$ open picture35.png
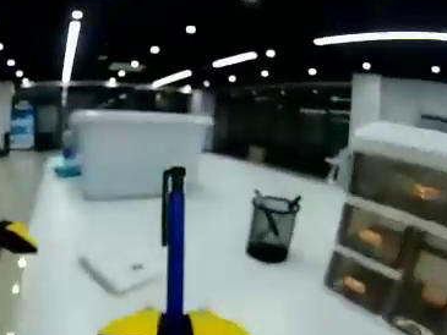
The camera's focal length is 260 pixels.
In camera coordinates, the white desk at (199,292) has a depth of 0.32 metres.
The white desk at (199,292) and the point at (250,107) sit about 5.82 metres from each other.
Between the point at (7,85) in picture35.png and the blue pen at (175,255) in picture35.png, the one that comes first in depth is the blue pen at (175,255) in picture35.png.
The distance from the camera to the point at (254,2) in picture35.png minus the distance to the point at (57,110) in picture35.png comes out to -2.54 metres.
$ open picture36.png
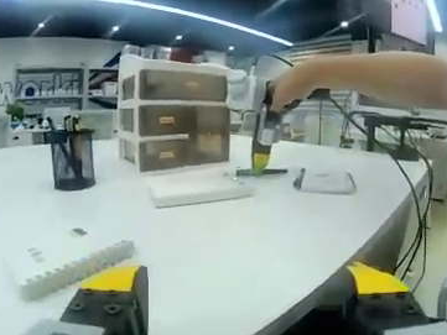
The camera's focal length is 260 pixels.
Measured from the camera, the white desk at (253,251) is 0.23 metres away.
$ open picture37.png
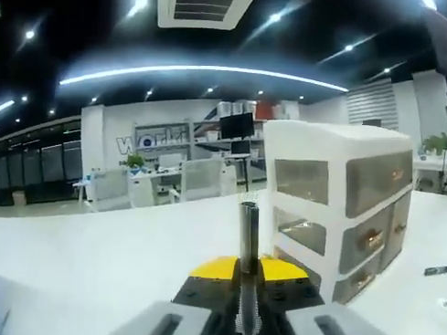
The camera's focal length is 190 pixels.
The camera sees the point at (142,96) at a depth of 4.56 metres.
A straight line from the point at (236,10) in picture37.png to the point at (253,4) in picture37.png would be 0.48 metres long.
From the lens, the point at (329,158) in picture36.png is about 0.70 metres away.
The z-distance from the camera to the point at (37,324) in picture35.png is 0.19 metres.
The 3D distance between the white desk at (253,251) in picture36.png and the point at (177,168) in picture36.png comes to 0.34 metres.
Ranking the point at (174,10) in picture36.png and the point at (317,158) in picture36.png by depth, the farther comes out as the point at (174,10) in picture36.png.
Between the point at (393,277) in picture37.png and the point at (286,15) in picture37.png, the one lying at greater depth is the point at (286,15) in picture37.png.
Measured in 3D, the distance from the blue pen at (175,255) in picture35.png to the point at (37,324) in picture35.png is 0.23 metres.
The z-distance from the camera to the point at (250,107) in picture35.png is 5.88 metres.
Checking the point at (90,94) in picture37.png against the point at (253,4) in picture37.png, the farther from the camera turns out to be the point at (90,94) in picture37.png.
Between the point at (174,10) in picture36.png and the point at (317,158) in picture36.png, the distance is 3.98 metres.
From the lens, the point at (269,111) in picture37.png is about 5.32 metres away.
